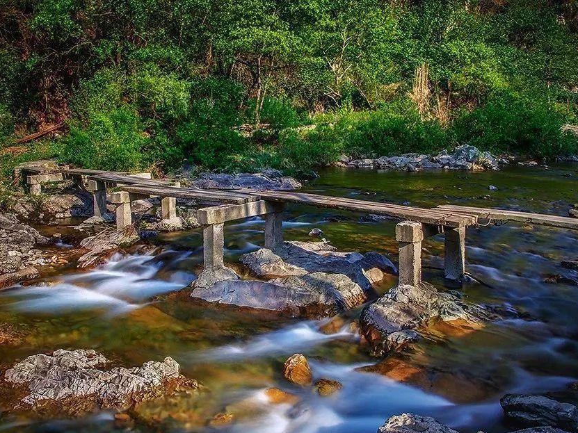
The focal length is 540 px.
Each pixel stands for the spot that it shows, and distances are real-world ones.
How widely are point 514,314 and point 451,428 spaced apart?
2718 mm

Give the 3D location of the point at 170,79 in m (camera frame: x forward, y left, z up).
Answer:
(16.40, 3.60, 4.16)

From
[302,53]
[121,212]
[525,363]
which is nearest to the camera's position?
[525,363]

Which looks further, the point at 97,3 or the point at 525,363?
the point at 97,3

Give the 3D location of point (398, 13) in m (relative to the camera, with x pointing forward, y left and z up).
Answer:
(32.08, -6.59, 12.17)

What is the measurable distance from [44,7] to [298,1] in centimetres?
985

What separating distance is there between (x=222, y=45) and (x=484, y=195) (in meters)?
10.2

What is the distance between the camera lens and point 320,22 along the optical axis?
22741 millimetres

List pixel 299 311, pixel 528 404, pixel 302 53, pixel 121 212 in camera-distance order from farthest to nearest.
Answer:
pixel 302 53, pixel 121 212, pixel 299 311, pixel 528 404

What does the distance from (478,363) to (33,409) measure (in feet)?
13.3

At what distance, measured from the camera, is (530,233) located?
34.4 feet

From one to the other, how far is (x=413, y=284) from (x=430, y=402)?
191cm

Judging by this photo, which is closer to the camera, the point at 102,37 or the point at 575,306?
the point at 575,306

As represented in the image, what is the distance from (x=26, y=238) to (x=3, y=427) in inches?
231

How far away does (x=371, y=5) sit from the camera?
24.4 m

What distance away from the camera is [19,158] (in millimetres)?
14219

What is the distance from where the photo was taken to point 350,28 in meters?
24.3

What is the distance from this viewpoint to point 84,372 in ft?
15.8

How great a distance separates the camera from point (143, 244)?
29.9 feet

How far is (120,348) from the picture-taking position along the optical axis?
5.71 meters

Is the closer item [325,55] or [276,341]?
[276,341]

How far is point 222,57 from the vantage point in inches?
795

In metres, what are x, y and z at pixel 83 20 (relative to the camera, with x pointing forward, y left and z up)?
(17.63, 6.66, 6.37)
